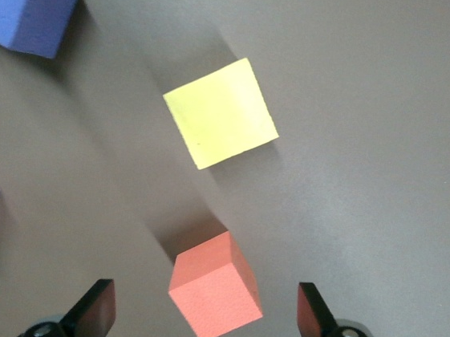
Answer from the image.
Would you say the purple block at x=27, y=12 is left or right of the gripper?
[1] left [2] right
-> 1
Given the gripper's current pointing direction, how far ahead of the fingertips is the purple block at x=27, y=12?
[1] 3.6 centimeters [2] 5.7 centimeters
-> 2
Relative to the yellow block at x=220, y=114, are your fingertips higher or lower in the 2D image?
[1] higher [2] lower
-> 2
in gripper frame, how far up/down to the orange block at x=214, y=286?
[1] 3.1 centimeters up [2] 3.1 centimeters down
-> 2
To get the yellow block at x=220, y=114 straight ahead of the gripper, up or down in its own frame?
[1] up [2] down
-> 1
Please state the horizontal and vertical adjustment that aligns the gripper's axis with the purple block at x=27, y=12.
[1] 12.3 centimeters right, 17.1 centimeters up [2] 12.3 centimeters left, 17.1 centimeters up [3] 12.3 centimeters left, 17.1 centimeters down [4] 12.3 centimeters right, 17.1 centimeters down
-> 2
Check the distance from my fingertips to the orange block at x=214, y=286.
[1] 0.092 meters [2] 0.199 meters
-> 1
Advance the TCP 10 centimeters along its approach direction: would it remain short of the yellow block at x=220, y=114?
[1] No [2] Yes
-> 1
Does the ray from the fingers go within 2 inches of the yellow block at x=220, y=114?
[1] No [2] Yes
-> 1
